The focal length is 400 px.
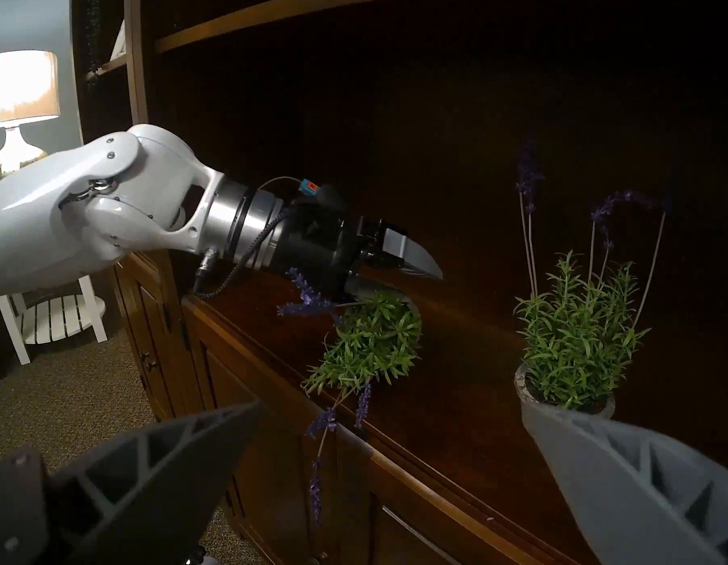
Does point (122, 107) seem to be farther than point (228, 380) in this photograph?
Yes

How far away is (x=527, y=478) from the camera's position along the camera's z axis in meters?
0.343

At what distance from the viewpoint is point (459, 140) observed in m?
0.549

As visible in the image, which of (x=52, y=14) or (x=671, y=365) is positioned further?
(x=52, y=14)

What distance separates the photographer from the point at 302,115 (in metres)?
0.774

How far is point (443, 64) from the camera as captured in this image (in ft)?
1.732

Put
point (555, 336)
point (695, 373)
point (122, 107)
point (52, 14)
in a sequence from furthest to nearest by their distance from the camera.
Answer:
point (52, 14)
point (122, 107)
point (695, 373)
point (555, 336)

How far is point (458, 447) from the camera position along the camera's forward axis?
0.382m

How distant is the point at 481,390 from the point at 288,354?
0.842 ft

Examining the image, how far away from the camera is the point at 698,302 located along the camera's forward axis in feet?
1.255

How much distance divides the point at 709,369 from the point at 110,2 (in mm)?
1211

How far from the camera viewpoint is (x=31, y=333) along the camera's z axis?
177.5 centimetres

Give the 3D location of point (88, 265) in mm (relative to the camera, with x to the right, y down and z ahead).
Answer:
(-260, -17, 358)

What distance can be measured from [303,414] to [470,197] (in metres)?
0.377

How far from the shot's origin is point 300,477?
0.542 meters

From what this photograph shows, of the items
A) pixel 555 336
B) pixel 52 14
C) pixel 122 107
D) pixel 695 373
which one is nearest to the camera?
pixel 555 336

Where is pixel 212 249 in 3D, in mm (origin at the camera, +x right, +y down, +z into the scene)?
(-141, -32, 369)

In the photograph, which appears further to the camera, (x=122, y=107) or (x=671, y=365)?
(x=122, y=107)

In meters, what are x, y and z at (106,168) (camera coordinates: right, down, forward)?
(-0.211, -0.094, 0.311)

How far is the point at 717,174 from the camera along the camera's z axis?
0.339 metres

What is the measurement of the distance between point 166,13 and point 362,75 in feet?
1.020

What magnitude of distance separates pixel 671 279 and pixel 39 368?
2292 mm

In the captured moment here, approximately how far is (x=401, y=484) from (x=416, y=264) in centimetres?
21.5
